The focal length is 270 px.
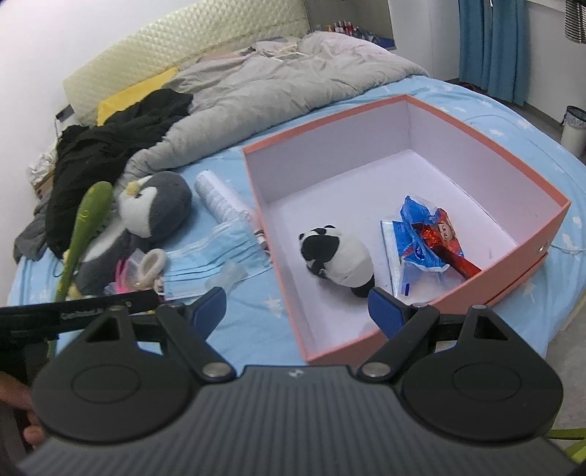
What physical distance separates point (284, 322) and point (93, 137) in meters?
0.710

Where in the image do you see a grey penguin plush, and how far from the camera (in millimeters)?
[154, 205], 425 millimeters

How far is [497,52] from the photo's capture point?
127.0 cm

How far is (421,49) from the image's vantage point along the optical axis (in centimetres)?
152.6

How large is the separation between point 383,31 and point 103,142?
182.3 centimetres

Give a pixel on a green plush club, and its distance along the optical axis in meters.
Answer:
(86, 227), 0.372 meters

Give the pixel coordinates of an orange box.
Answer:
(520, 176)

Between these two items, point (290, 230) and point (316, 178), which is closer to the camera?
point (290, 230)

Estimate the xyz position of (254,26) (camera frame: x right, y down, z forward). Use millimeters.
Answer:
(-294, -1358, 1468)

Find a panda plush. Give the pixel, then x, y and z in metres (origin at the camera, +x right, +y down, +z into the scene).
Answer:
(339, 258), at (0.042, 0.032, 0.271)

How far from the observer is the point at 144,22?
4.037ft

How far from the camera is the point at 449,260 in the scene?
0.255m

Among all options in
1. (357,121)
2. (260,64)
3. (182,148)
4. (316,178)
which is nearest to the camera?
(357,121)

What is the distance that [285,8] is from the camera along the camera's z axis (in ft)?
4.734

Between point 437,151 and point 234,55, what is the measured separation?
4.281ft

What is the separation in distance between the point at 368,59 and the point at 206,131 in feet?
2.110

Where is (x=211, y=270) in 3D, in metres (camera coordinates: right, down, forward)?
(-0.136, 0.069, 0.407)

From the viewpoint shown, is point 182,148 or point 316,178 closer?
point 316,178

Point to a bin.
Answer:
[573, 128]

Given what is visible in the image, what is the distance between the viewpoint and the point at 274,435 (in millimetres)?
38

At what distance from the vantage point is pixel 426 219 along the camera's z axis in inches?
13.03

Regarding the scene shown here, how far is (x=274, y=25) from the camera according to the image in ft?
4.921
